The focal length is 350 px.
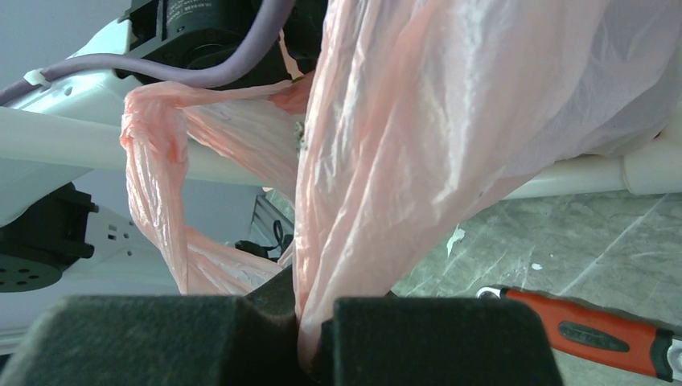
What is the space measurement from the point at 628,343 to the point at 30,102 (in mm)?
392

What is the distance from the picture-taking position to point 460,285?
33.9cm

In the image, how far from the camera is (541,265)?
0.277m

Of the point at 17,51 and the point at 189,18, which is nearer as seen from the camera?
the point at 189,18

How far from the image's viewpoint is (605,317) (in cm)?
23.1

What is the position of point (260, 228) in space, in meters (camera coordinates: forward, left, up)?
(0.786, 0.195, -0.084)

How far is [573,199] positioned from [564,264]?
0.050m

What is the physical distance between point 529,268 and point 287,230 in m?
0.467

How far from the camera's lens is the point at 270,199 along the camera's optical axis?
757 millimetres

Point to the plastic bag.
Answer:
[418,137]

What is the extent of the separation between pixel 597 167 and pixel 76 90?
323 mm

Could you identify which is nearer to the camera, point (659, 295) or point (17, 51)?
point (659, 295)

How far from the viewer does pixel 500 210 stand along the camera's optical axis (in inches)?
12.25

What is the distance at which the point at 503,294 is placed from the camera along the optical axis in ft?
0.958

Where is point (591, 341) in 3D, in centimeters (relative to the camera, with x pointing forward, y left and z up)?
(23.2, -16.4, -10.1)

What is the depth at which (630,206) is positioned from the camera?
0.232 m

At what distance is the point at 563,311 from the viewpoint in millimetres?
250

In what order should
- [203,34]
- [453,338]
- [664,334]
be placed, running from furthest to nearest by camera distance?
[664,334] → [203,34] → [453,338]
